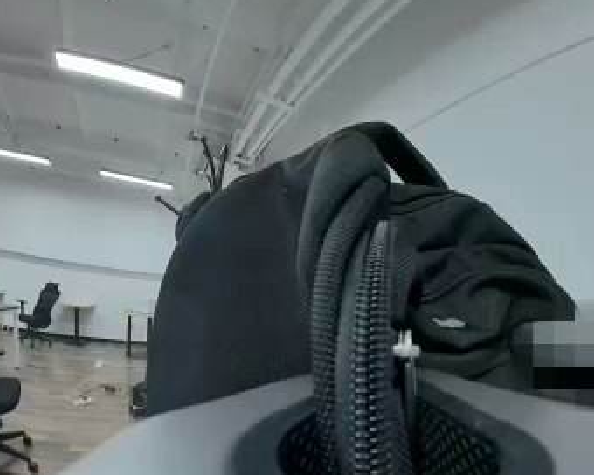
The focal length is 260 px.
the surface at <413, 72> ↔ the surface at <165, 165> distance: 4.39 m
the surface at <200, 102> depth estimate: 2.44 m
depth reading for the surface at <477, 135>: 0.94 m
